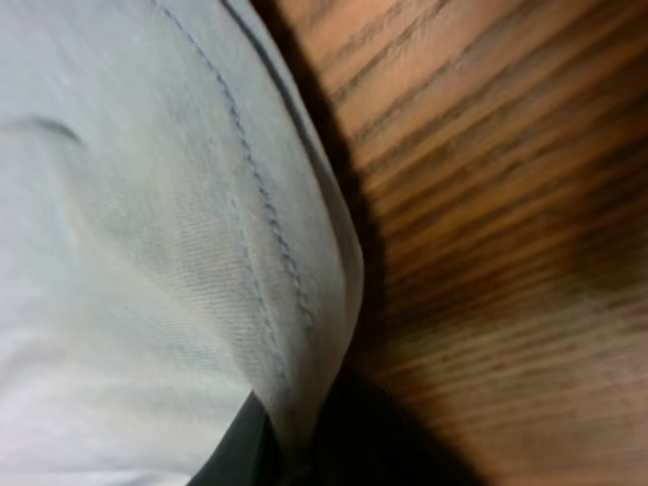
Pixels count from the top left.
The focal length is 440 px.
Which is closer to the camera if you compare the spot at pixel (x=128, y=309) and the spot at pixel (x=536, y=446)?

the spot at pixel (x=536, y=446)

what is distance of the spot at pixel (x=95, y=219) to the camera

about 4.4 inches

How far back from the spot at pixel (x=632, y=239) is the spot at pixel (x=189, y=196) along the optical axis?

about 1.0 inches

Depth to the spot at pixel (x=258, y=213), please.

about 3.5 inches

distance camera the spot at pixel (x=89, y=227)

about 4.5 inches

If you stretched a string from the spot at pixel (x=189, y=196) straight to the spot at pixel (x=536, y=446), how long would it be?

about 3.6 inches

